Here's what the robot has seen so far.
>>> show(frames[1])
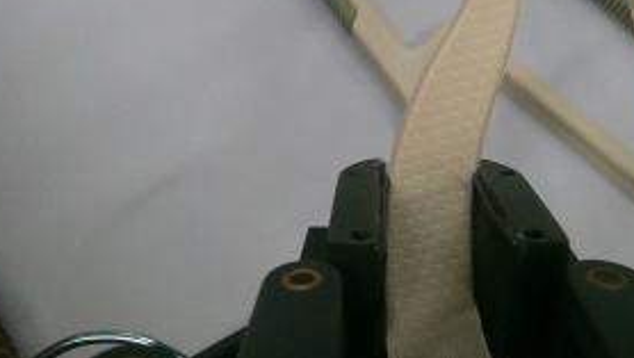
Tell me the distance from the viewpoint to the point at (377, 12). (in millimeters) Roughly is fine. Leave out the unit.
178
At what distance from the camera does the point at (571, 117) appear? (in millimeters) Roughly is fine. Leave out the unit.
163
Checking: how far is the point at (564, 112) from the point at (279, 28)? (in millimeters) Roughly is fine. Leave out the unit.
106
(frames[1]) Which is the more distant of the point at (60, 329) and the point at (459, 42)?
point at (60, 329)
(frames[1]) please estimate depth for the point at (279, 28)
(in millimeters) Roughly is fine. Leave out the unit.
181
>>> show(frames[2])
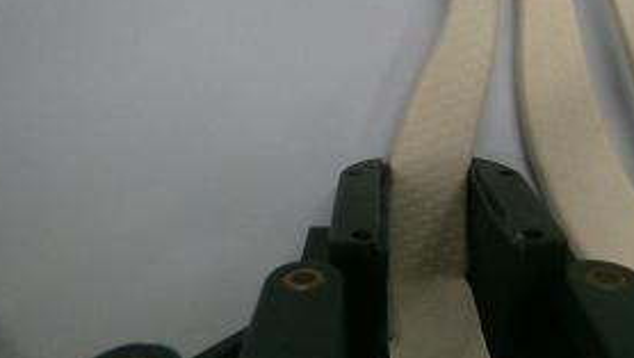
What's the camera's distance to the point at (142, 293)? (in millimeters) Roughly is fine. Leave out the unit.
116
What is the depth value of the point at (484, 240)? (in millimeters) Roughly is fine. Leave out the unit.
83
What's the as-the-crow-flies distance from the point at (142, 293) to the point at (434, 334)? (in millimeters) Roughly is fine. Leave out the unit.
65
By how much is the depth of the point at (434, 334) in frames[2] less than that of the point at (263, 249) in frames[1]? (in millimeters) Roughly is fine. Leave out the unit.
71
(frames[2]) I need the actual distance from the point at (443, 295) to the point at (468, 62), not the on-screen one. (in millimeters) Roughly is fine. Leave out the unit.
45
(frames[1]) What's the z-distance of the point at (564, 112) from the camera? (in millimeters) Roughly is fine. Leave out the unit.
163
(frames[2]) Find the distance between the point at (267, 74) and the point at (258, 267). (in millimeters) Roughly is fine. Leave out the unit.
43
